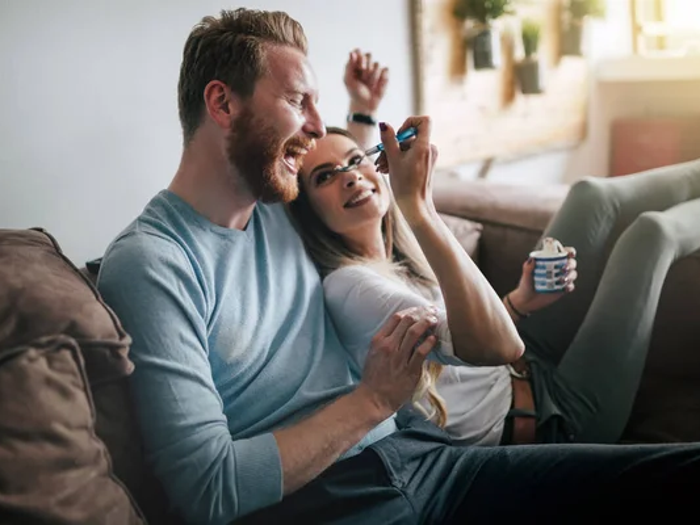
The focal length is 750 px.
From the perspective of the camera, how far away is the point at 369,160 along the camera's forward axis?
1.37 m

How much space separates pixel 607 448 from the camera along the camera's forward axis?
1.06 meters

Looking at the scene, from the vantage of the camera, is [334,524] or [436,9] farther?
[436,9]

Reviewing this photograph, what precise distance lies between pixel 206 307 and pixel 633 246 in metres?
0.92

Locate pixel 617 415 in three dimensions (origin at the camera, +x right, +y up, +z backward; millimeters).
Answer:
(498, -285, -1408)

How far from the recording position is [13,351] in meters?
0.74

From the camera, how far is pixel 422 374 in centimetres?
113

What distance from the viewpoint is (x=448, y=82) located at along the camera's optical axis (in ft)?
7.55

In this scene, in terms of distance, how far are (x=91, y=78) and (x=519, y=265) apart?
99cm

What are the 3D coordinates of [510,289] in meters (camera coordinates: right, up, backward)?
(0.37, -0.06, -1.74)

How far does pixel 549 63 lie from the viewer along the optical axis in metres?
2.75

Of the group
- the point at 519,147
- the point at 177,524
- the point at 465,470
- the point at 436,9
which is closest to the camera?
the point at 177,524

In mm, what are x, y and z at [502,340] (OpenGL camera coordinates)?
(216, -111, -1073)

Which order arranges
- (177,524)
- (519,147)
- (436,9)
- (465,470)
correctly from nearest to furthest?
(177,524), (465,470), (436,9), (519,147)

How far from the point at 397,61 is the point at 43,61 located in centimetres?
109

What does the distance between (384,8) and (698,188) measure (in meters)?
0.91

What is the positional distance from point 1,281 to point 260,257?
1.31ft

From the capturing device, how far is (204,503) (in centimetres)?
88

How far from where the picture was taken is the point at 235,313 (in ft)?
3.36

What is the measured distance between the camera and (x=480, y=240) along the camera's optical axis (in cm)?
177

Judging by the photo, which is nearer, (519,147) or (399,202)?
(399,202)

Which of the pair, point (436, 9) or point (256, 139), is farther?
point (436, 9)

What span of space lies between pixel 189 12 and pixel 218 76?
450 millimetres
